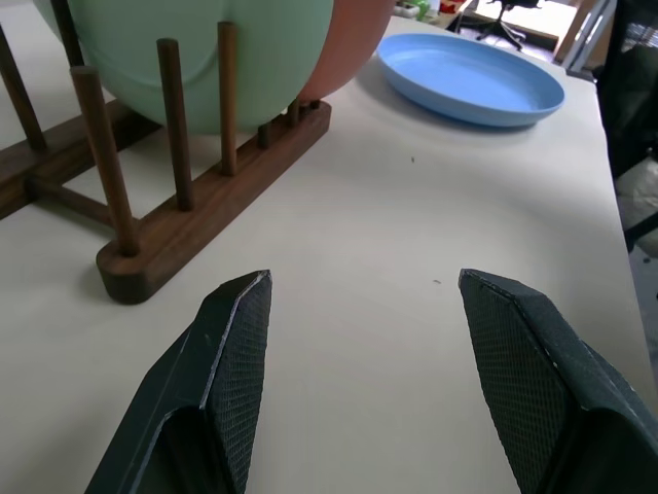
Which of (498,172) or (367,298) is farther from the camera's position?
(498,172)

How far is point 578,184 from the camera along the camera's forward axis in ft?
1.083

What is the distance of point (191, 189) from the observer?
19.6 centimetres

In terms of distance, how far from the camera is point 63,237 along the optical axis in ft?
0.662

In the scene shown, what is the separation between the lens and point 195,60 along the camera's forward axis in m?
0.202

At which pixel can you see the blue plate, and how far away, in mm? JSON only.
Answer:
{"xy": [473, 77], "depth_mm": 465}

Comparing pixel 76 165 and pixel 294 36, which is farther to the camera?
pixel 76 165

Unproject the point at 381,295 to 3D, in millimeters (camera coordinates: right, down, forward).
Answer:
(27, 24, 206)

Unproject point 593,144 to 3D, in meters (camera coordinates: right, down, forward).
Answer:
(0.260, -0.102, 0.394)

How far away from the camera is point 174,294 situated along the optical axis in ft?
0.615

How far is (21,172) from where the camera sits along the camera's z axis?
0.672ft

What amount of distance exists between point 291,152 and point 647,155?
0.990 meters

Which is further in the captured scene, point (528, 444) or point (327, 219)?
point (327, 219)

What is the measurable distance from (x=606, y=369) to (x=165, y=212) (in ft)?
0.609

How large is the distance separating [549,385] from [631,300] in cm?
22.5

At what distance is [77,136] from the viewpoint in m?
0.235

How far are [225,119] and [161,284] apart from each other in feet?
0.287

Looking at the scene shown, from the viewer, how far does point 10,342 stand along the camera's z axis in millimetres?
158
